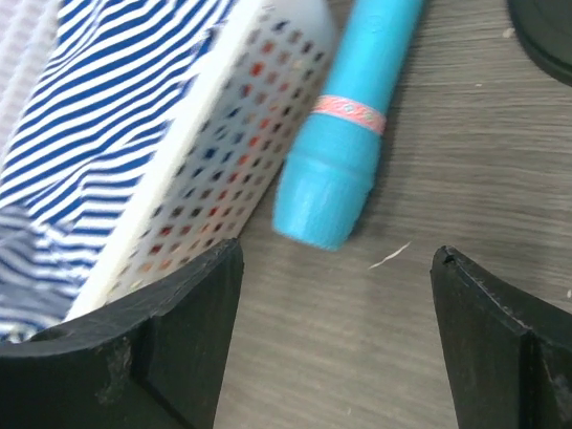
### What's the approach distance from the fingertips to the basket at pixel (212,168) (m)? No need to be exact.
0.06

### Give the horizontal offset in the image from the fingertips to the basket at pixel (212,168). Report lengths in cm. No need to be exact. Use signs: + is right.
-6

